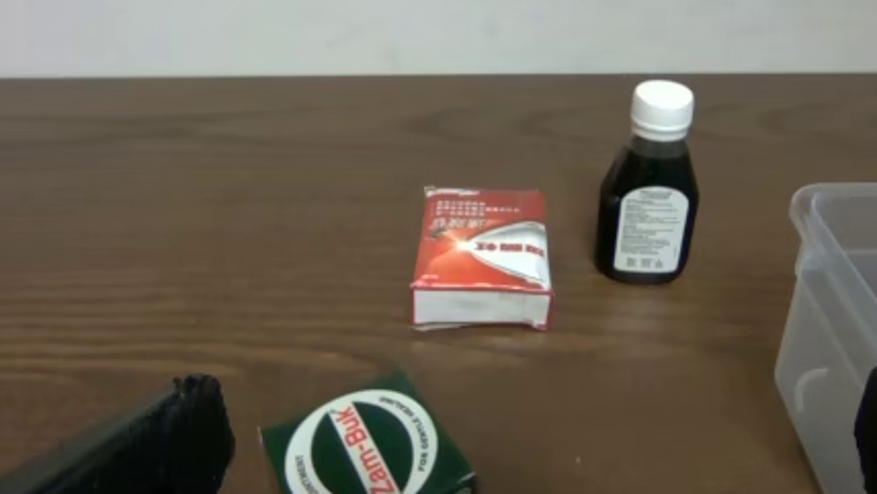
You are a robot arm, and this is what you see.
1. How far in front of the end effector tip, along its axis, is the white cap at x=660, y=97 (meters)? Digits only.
0.239
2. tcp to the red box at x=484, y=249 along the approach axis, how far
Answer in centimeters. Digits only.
22.0
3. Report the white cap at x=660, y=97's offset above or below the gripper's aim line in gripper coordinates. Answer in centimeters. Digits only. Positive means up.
-4.0
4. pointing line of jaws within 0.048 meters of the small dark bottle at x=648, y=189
nope
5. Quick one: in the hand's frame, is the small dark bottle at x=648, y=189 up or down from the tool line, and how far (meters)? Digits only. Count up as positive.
-0.087
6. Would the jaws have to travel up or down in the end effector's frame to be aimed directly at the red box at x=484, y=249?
down
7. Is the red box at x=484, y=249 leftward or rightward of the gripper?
left
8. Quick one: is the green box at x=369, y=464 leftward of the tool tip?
yep
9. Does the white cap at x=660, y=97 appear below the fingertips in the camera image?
nope
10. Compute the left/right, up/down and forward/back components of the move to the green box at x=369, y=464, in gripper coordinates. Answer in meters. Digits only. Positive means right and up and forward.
-0.057, -0.131, 0.099
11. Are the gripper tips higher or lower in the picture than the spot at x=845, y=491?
higher
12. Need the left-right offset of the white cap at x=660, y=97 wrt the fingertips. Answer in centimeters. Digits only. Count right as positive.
6.6
